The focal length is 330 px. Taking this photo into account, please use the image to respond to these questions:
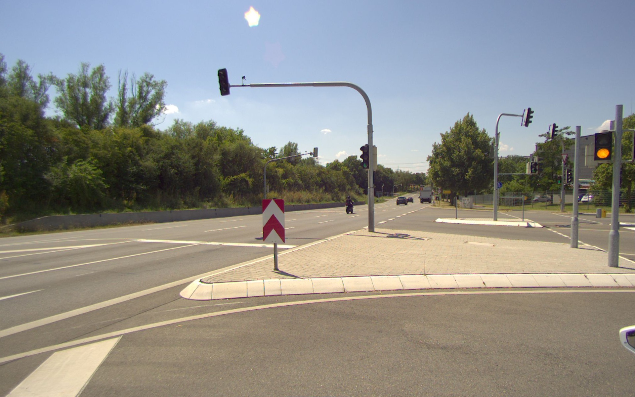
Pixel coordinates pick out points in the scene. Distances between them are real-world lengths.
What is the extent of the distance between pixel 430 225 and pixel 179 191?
75.8 ft

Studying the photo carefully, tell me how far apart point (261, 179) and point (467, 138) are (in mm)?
26496

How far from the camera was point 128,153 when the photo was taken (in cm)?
2585

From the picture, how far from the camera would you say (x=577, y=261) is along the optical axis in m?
6.90

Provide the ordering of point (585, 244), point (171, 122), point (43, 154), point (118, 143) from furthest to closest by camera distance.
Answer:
point (171, 122)
point (118, 143)
point (43, 154)
point (585, 244)

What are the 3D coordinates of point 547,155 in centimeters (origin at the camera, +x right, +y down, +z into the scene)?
(3069, -586, 4401)

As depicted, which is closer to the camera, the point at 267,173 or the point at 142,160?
the point at 142,160

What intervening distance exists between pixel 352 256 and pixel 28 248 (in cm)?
1032

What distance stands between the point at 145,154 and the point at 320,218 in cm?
1549

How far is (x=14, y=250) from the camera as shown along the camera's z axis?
386 inches

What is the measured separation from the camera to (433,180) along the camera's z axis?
4259 cm

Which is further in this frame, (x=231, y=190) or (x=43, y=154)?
(x=231, y=190)

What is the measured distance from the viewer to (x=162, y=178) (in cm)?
2791

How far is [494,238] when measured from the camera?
10.2 meters

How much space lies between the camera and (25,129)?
1903cm

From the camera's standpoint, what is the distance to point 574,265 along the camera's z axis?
6468 mm

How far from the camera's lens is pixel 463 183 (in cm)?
4017

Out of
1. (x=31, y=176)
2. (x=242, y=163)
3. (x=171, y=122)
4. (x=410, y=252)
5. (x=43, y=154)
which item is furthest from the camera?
(x=171, y=122)

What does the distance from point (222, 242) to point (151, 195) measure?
65.1 ft

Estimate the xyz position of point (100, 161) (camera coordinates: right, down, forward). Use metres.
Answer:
(-15.54, -2.67, 23.05)

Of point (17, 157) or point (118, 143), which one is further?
point (118, 143)

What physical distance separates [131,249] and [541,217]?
21070mm

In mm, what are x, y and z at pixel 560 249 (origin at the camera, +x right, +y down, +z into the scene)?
(6023, 1175, 8142)
